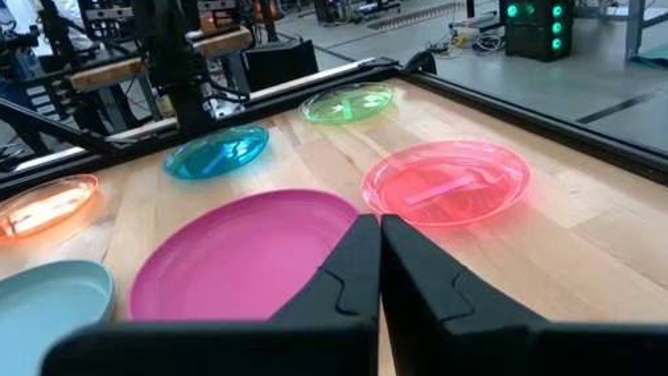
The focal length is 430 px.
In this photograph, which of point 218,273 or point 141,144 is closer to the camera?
point 218,273

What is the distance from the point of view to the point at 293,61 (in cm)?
261.6

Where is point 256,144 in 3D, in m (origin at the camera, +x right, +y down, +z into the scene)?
(-0.109, -0.062, 0.603)

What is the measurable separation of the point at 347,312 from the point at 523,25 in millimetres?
3582

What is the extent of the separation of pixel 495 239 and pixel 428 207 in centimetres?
7.2

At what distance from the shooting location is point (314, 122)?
637mm

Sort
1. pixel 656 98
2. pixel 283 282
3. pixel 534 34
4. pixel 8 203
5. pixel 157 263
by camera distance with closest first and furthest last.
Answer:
pixel 283 282
pixel 157 263
pixel 8 203
pixel 656 98
pixel 534 34

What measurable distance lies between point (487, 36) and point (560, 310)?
12.404ft

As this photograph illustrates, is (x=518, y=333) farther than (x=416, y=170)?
No

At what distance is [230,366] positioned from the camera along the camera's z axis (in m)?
0.036

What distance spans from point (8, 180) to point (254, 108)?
0.407 metres

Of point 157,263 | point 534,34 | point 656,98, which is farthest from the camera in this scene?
point 534,34

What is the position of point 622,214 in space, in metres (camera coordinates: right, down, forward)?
(0.215, 0.020, 0.318)

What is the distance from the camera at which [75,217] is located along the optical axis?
54.1 cm

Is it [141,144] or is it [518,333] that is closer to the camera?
[518,333]

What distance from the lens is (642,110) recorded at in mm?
2141

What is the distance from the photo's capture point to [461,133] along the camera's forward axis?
504 mm

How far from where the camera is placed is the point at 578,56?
9.786 feet

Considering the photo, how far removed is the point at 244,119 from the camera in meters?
0.720

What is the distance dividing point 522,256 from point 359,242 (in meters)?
0.251

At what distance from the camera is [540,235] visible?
12.45 inches

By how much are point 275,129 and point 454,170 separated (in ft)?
1.034

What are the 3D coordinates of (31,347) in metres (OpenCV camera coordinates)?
(-0.238, 0.125, 0.340)
